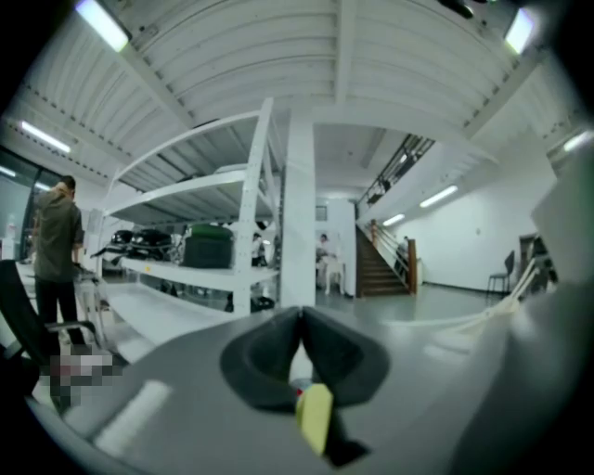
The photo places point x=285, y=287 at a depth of 869 mm.
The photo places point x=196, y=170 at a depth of 1018 mm.
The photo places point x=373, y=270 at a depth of 3386 mm.
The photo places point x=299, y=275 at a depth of 892 mm.
